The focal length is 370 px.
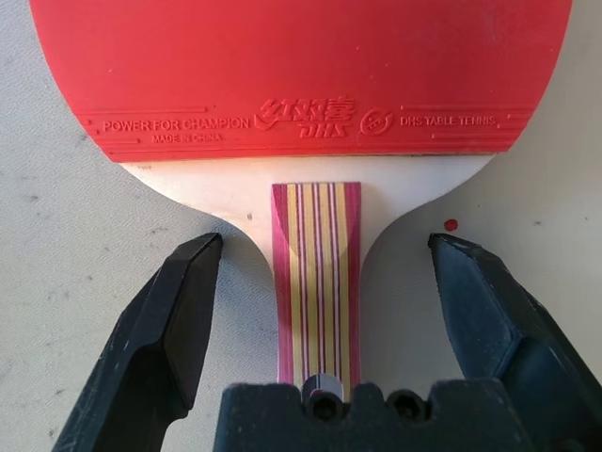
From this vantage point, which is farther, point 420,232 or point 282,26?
point 420,232

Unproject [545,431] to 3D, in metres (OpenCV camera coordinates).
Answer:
(0.050, 0.041, 0.073)

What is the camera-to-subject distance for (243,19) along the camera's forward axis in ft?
0.287

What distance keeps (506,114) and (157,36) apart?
0.091 meters

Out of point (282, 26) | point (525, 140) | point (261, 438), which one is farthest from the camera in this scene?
point (525, 140)

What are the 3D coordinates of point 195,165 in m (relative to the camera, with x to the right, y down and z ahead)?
(-0.029, -0.017, 0.105)

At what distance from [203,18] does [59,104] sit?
2.46 inches

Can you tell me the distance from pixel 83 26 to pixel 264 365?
0.377 feet

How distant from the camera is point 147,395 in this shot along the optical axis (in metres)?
0.076

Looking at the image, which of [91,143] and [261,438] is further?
[91,143]

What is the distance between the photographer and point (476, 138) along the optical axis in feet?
0.329

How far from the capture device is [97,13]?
0.088m

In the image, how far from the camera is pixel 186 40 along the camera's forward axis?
0.090 meters

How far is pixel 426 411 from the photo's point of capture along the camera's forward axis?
6.1 cm

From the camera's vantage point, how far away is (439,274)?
11.6 centimetres

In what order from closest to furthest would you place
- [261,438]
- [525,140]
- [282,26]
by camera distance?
[261,438]
[282,26]
[525,140]

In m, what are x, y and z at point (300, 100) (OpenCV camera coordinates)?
(0.001, -0.032, 0.095)

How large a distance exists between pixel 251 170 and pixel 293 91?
25 millimetres

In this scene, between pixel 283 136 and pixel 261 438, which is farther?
pixel 283 136

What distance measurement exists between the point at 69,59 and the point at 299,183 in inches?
2.62

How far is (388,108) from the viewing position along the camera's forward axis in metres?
0.097

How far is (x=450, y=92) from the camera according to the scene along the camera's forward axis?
0.312 feet

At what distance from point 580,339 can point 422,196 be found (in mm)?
84
